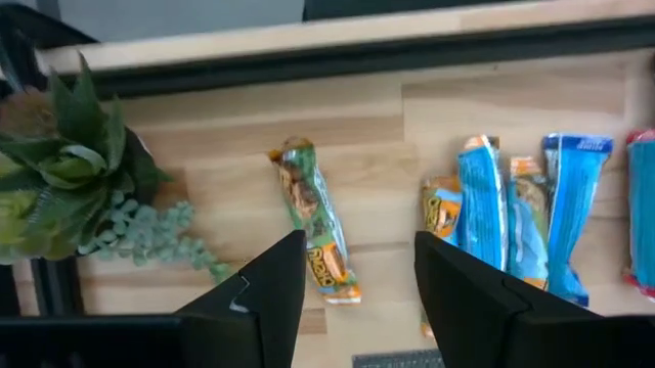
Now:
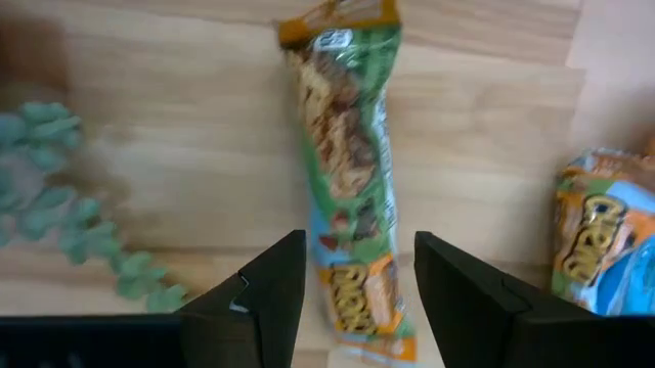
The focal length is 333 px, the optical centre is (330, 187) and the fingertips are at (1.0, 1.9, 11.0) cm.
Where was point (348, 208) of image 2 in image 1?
[309, 223]
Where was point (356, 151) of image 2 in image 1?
[307, 198]
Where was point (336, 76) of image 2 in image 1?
[291, 169]
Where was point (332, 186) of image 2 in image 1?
[299, 214]
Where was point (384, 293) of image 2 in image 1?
[334, 261]
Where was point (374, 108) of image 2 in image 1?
[313, 178]
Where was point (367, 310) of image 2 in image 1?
[328, 271]
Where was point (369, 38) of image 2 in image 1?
[302, 151]
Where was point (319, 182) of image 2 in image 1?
[294, 214]
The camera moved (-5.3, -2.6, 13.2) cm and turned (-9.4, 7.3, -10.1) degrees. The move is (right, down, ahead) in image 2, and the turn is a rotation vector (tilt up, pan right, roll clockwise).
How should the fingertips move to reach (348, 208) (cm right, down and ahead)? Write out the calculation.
In image 1: (309, 223)
Lens distortion: small
With the camera's turn undone = (309, 223) rotated by (9.4, -7.3, 10.1) degrees = (265, 160)
Parallax in x = 265 - 348 = -83 px
Pixels from centre = 265 - 330 = -65 px
Depth = (focal length · move right - pixels from centre · move ahead) / parallax = (333 · (-5.3) - (-65) · 13.2) / (-83) = (-1764.9 - (-858)) / (-83) = -906.9 / (-83) = 10.9 cm
Right of the camera = (x - centre x) · depth / focal length = (348 - 330) · 10.9 / 333 = 0.6 cm
Down from the camera = (y - centre y) · depth / focal length = (208 - 187) · 10.9 / 333 = 0.7 cm
Offset = (right, down, depth) - fingertips = (0.6, 0.7, 10.9) - (1.0, 1.9, 11.0) = (-0.4, -1.2, -0.1) cm
Between the fingers? maybe
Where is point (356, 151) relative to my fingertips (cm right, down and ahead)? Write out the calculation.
In image 1: (307, 198)
Lens distortion: small
With the camera's turn undone = (307, 198) rotated by (9.4, -7.3, 10.1) degrees = (267, 135)
Parallax in x = 267 - 356 = -89 px
Pixels from centre = 267 - 330 = -63 px
Depth = (focal length · move right - pixels from centre · move ahead) / parallax = (333 · (-5.3) - (-63) · 13.2) / (-89) = (-1764.9 - (-831.6)) / (-89) = -933.3 / (-89) = 10.5 cm
Right of the camera = (x - centre x) · depth / focal length = (356 - 330) · 10.5 / 333 = 0.8 cm
Down from the camera = (y - centre y) · depth / focal length = (151 - 187) · 10.5 / 333 = -1.1 cm
Offset = (right, down, depth) - fingertips = (0.8, -1.1, 10.5) - (1.0, 1.9, 11.0) = (-0.2, -3.0, -0.5) cm
Between the fingers? no
